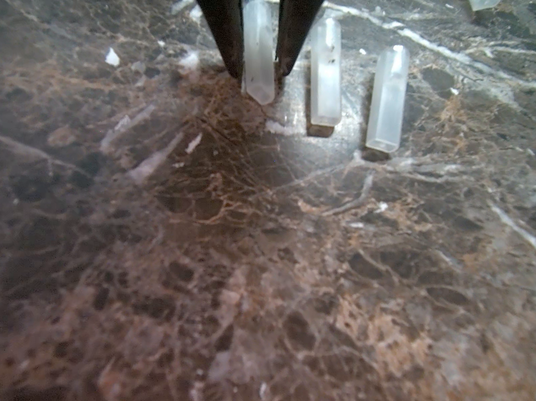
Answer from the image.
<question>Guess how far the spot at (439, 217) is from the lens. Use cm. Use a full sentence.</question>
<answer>The z-distance from the camera to the spot at (439, 217) is 8.7cm.</answer>
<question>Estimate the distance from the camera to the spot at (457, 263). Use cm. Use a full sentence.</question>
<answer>The distance between the camera and the spot at (457, 263) comes out to 8.3cm.</answer>
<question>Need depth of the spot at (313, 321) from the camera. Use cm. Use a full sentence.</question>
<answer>Seen from the camera, the spot at (313, 321) lies at a depth of 7.1cm.</answer>
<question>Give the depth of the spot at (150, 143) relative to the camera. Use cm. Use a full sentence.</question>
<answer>Relative to the camera, the spot at (150, 143) sits at a depth of 8.1cm.</answer>
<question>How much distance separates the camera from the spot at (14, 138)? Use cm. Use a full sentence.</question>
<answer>The distance between the camera and the spot at (14, 138) comes out to 7.5cm.</answer>
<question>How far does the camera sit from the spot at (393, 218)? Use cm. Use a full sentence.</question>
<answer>The spot at (393, 218) sits 8.4cm from the camera.</answer>
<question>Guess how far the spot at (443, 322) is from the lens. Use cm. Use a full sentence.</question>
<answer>The camera sees the spot at (443, 322) at a depth of 7.6cm.</answer>
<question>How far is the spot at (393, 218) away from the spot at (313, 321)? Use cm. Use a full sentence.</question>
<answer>The segment joining the spot at (393, 218) and the spot at (313, 321) has a length of 4.5cm.</answer>
